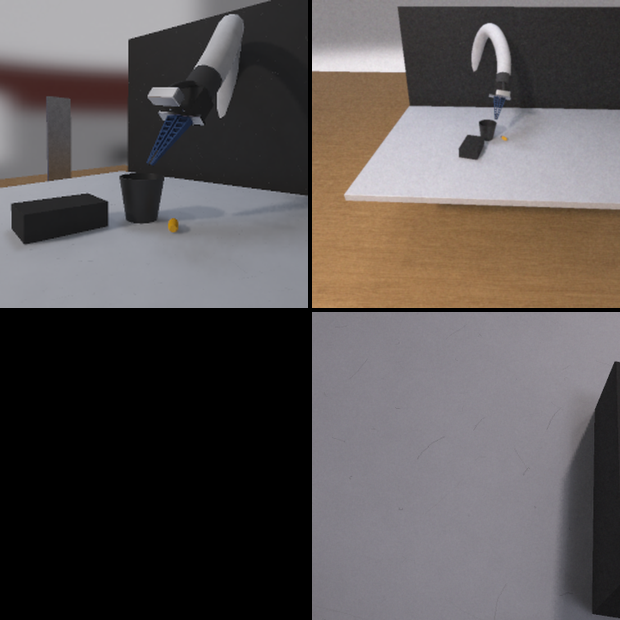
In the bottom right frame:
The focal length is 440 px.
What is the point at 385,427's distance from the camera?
0.285 m

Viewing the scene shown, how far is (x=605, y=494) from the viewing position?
0.231m

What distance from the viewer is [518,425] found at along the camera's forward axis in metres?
0.290

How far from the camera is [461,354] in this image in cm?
32.6

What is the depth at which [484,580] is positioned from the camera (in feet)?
0.751

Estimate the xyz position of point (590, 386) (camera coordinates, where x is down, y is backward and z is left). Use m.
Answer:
(-0.059, -0.313, -0.091)

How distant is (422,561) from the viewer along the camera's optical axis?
0.769 ft

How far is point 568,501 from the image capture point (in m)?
0.258

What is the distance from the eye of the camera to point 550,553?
0.783ft

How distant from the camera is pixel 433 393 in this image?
0.994ft

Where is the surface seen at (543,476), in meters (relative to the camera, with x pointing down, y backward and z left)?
(0.006, -0.267, -0.048)
